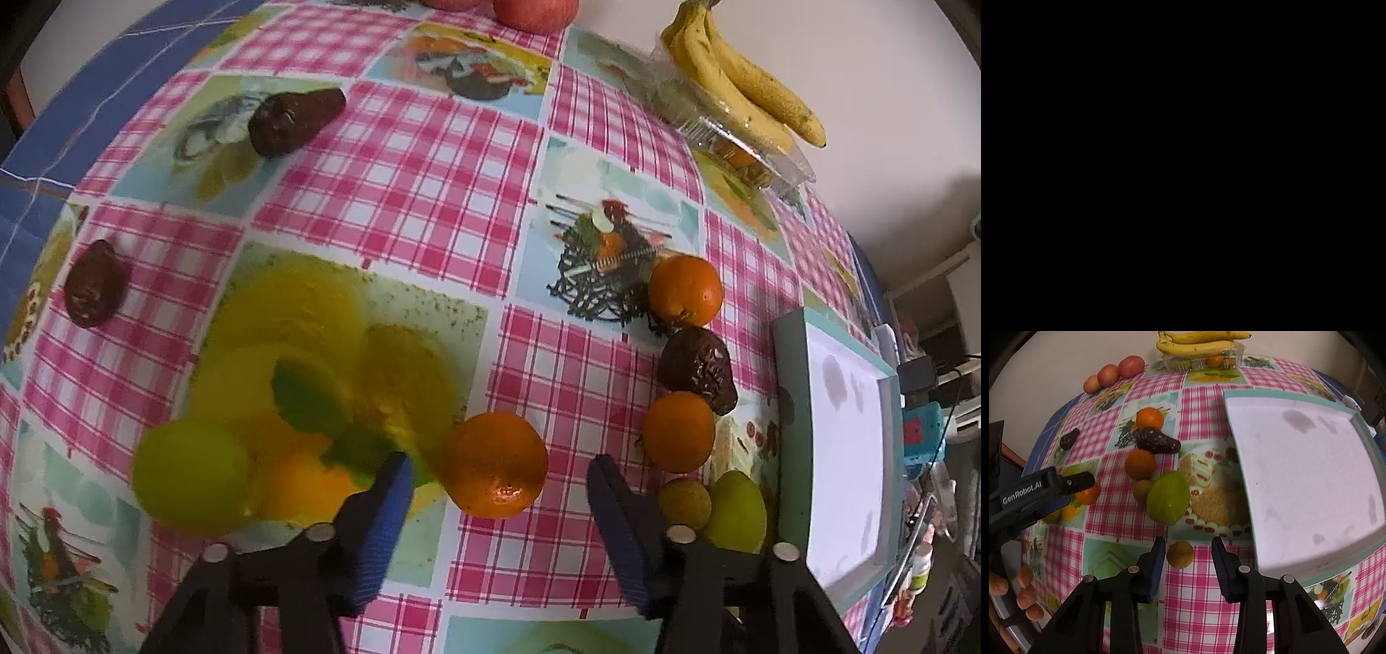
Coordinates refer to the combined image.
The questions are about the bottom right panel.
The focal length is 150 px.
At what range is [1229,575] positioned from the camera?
0.217ft

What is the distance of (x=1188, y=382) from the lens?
0.224m

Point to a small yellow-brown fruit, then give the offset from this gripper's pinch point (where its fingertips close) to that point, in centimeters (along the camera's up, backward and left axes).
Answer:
(1180, 554), offset (-0.9, 0.4, 0.7)

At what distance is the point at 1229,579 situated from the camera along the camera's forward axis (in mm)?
64

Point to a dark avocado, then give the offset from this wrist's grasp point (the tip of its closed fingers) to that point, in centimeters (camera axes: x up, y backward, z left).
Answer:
(1159, 441), offset (10.5, -3.4, 3.3)

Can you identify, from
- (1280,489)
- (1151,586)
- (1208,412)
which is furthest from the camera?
(1208,412)

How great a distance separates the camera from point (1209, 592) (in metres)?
0.126

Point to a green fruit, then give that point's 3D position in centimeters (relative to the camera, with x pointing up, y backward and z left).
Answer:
[1168, 497], at (0.3, -12.8, 1.5)

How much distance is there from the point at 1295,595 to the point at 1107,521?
197mm

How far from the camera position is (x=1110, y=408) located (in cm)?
25.6

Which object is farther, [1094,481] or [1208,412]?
[1208,412]

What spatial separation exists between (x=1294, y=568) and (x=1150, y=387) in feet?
1.252

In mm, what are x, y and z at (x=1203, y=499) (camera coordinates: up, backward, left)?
(2, -157, -17)

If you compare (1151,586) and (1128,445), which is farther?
(1128,445)

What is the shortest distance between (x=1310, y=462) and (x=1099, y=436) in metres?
0.337

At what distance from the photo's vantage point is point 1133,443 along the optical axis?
0.205m

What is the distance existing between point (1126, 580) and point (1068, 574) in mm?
193

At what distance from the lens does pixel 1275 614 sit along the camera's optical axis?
1.84 inches

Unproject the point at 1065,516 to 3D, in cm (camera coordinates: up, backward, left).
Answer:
(-2.4, -19.4, 20.1)

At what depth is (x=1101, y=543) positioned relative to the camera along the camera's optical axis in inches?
6.49
